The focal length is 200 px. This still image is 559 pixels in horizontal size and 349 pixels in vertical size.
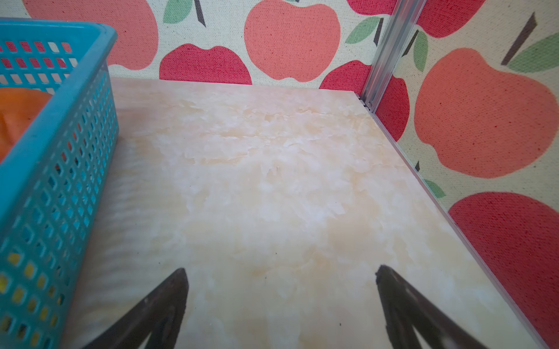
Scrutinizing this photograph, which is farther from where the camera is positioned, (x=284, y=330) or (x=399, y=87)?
(x=399, y=87)

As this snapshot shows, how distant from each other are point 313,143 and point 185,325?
0.240 metres

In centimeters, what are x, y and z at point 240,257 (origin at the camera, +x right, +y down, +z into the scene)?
(-3.5, 7.2, 17.2)

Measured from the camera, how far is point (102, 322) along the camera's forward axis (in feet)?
0.435

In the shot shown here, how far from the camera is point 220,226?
0.616ft

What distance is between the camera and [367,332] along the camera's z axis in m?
0.147

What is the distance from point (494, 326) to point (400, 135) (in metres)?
0.309

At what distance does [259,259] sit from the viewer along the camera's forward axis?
173 millimetres

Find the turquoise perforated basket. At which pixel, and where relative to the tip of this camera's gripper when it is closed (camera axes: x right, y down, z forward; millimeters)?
(60, 169), offset (-142, -50, 31)

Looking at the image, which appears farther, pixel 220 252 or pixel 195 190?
pixel 195 190

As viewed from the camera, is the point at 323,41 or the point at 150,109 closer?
the point at 150,109

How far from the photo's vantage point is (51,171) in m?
0.116

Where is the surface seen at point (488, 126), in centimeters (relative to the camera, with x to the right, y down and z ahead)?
(27.7, -5.2, 26.0)

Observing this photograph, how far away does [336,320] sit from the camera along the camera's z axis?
14.9cm

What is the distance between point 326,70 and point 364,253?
0.351 metres

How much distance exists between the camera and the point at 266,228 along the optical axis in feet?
0.634

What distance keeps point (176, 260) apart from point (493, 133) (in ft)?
1.287

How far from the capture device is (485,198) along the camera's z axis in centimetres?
25.9
